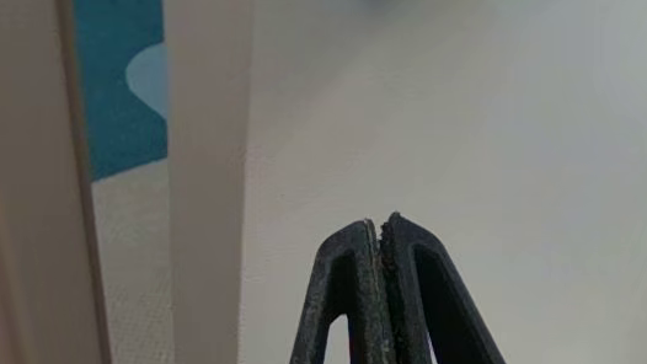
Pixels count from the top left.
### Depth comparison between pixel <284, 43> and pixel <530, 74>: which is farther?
pixel <530, 74>

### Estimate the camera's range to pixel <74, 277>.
32.5 centimetres

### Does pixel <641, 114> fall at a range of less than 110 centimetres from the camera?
yep

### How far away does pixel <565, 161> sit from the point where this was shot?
47.2 centimetres

